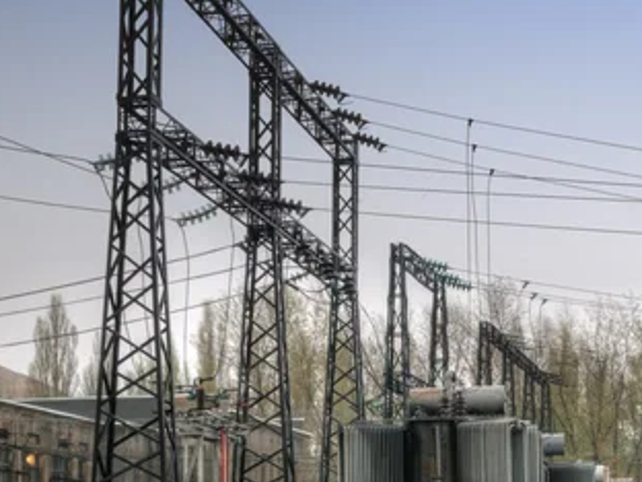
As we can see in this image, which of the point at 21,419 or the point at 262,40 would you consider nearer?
the point at 262,40

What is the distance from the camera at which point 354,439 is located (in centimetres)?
3596

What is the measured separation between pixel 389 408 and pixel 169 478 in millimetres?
16717

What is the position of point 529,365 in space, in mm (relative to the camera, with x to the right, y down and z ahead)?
(8297, 4951, 63189)

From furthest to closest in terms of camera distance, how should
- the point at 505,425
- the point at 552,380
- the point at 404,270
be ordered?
the point at 552,380, the point at 404,270, the point at 505,425

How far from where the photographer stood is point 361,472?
35.9 m

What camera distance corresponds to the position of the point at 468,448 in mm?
35093

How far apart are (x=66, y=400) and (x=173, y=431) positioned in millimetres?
44805

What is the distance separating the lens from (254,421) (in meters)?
38.0

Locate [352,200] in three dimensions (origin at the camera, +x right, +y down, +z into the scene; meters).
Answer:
(0.84, -1.05, 41.87)

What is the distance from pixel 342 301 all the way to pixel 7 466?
1699 cm

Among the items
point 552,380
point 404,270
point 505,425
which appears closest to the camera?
point 505,425

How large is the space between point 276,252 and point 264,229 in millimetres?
910

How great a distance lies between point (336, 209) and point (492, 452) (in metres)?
9.39

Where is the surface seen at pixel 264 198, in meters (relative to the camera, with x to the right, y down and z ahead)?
(-1.26, -0.95, 35.98)

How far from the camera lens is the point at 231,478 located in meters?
36.5

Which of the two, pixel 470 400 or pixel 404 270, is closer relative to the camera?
pixel 470 400

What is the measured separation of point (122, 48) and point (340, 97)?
13.3 metres

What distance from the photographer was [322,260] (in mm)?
40877

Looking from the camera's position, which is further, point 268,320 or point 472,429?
point 268,320

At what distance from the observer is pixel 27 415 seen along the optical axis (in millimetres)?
55228

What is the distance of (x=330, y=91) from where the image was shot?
136 feet

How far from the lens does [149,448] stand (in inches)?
2288
